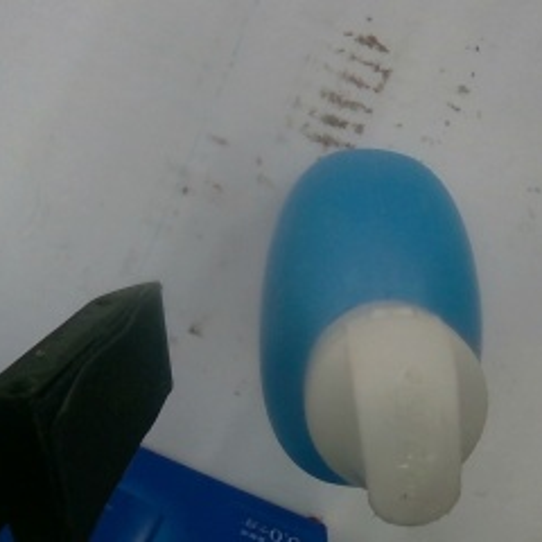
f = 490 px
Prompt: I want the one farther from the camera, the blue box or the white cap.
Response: the blue box

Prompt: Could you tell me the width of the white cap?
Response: 3.2 cm

